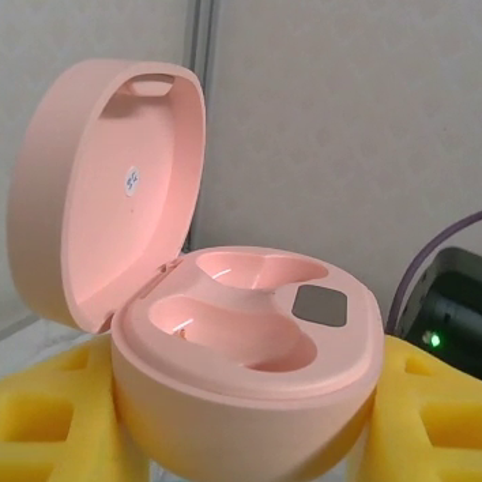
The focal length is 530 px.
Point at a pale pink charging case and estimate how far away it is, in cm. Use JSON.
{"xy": [248, 351], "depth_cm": 7.8}
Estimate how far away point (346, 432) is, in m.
0.067
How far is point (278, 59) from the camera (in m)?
0.745
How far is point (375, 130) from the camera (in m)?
0.702
